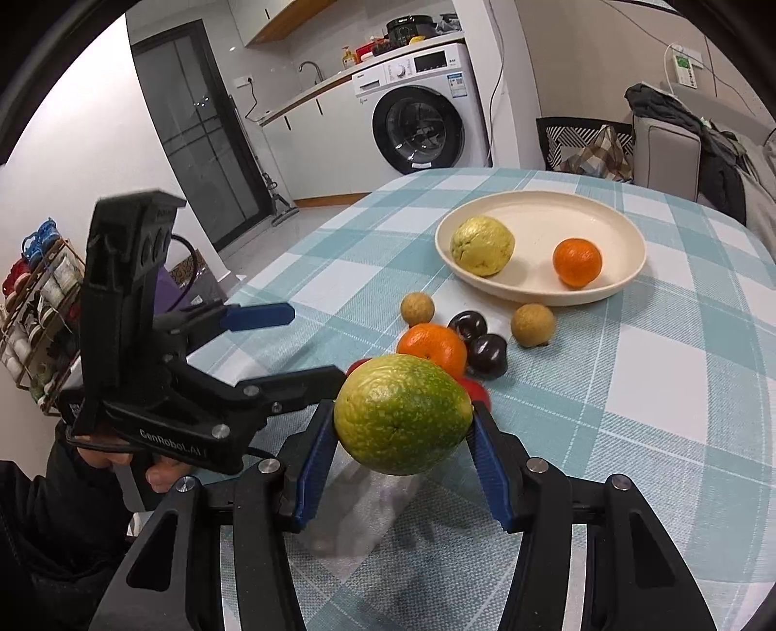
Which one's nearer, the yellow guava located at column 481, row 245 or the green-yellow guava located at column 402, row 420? The green-yellow guava
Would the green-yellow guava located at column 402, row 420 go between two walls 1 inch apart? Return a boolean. False
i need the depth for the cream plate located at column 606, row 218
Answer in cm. 23.5 centimeters
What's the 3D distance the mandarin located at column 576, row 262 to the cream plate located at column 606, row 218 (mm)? 120 millimeters
